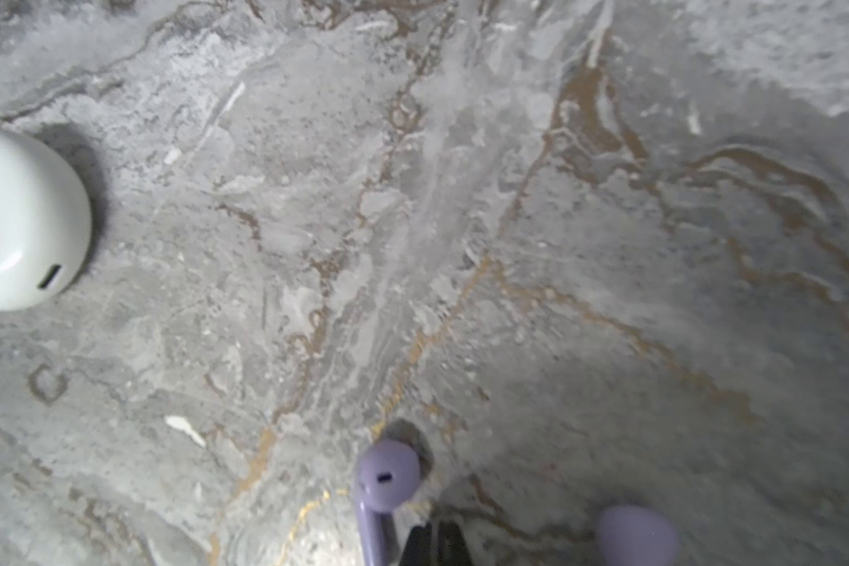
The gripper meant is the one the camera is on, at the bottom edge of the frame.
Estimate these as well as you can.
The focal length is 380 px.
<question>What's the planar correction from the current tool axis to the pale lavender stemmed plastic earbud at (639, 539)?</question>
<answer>Approximately 1.8 inches to the right and 0.5 inches up.</answer>
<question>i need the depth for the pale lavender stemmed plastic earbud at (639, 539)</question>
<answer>Around 3.2 inches.</answer>
